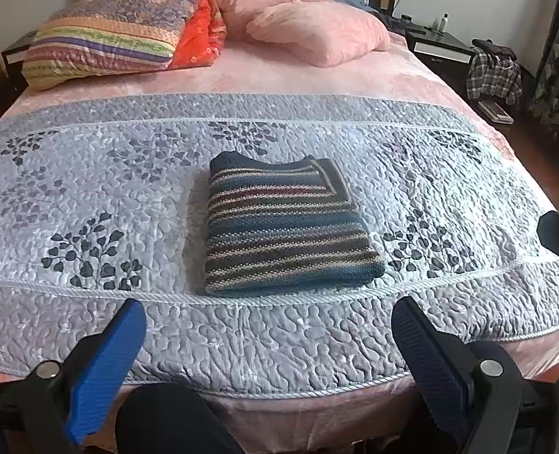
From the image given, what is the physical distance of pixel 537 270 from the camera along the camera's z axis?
1.727 ft

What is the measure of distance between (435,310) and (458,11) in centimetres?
237.7

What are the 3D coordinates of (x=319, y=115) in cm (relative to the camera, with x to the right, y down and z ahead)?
(10.6, -29.1, 82.6)

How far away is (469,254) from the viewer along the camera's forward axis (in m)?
0.549

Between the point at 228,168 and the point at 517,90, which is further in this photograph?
the point at 517,90

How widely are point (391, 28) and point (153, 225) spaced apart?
5.661ft

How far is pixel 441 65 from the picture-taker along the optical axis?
1746 millimetres

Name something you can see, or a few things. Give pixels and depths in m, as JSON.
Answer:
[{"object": "striped knit sweater", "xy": [284, 230], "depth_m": 0.483}, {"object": "grey quilted bedspread", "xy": [53, 219], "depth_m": 0.513}]

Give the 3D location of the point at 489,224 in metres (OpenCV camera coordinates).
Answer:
(0.454, 0.001, 0.607)

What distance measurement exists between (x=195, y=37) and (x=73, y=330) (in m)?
0.994

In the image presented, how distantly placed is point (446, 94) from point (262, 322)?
110.5 centimetres

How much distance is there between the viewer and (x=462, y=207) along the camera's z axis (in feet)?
2.091

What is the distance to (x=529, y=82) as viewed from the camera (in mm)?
1926

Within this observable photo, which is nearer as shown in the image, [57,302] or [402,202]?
[57,302]

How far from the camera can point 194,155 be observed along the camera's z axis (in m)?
0.665

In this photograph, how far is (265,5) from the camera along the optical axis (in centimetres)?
104.6

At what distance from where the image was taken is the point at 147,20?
808 millimetres

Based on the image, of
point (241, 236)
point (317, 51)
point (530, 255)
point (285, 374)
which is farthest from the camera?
point (317, 51)
